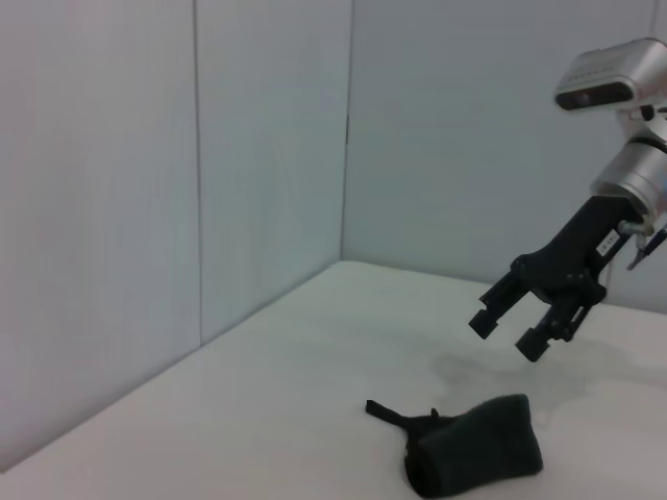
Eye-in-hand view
- Am I right that the point at (211,104) is closer to the camera than the point at (500,222), or not?
= yep
- Am I right that the point at (239,131) is closer to the camera than the point at (145,426), or not?
= nope
- Am I right that the point at (611,151) is closer to the camera than the point at (361,465), or not?
= nope
- Need depth of the point at (147,291) from the camera. Report lengths in cm. Just the number.
= 59.7
